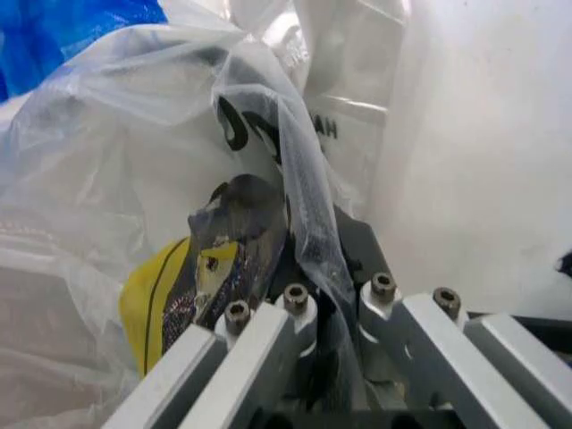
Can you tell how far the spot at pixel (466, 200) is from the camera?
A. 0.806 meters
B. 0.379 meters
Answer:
B
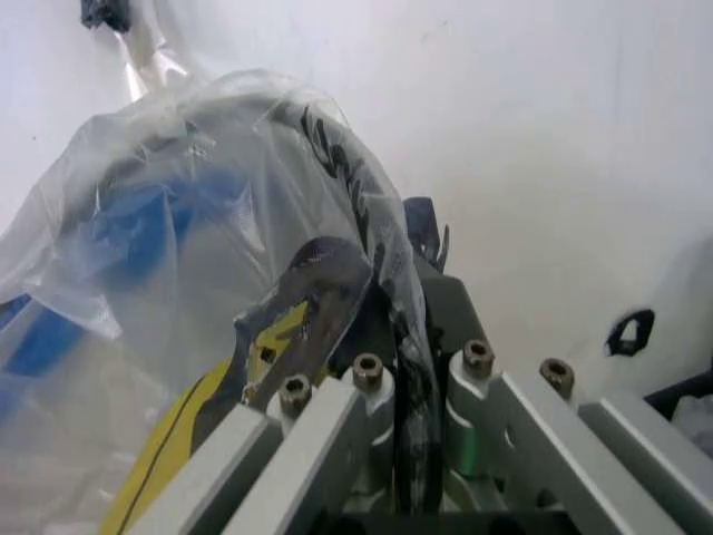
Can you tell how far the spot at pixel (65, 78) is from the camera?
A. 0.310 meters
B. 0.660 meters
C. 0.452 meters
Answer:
A
